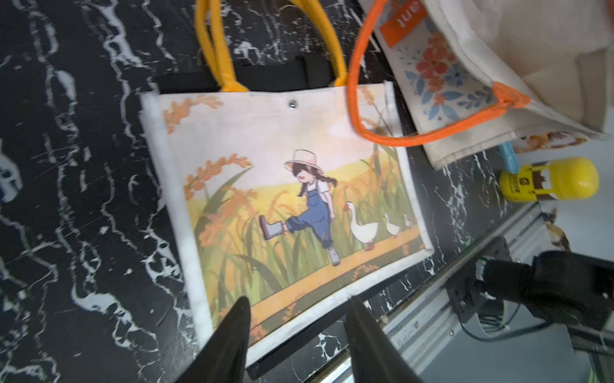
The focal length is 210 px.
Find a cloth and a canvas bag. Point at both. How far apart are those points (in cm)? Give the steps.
Cloth: at (314, 218), depth ~ 25.8 cm
Canvas bag: at (224, 140), depth ~ 21.9 cm
Offset across the image ~ 12.3 cm
Depth offset = 25.8 - 21.9 = 3.9 cm
Straight-line distance = sqrt(offset across the image**2 + depth offset**2) = sqrt(12.3**2 + 3.9**2) = 12.9 cm
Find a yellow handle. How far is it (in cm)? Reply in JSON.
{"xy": [216, 52], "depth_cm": 21.8}
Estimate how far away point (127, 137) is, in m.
0.210
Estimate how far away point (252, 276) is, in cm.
21.8
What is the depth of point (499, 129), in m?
0.324
